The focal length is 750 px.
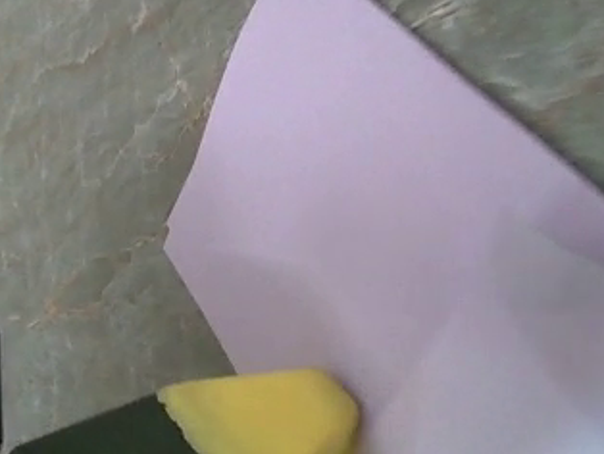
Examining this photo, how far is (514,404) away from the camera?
0.456 ft

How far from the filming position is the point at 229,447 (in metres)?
0.14

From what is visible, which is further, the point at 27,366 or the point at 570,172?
the point at 27,366

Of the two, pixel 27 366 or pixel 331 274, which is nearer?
pixel 331 274

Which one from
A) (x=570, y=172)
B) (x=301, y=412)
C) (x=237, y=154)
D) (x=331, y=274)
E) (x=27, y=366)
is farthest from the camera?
(x=27, y=366)

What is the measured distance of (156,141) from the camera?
0.24 m

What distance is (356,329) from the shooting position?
0.17 m

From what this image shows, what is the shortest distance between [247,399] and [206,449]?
1.5cm

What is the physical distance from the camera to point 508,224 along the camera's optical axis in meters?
0.14

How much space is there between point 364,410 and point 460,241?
0.149ft

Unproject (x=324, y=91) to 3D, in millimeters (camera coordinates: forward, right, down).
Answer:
(180, 5, -32)

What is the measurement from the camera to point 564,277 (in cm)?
13.2

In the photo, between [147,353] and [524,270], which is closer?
[524,270]

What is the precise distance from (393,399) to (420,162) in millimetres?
50

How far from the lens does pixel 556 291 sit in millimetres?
133

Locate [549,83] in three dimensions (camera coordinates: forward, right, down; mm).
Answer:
(135, 44, -26)

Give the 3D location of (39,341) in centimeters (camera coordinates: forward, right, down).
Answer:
(30.9, -11.0, 4.8)

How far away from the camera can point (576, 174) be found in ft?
0.43

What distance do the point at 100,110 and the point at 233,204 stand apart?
0.09 m

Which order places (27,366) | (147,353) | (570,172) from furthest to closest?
(27,366)
(147,353)
(570,172)

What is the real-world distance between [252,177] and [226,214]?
0.01 meters

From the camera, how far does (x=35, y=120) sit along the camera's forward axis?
0.32 meters

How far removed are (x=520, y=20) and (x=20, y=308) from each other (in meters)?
0.26
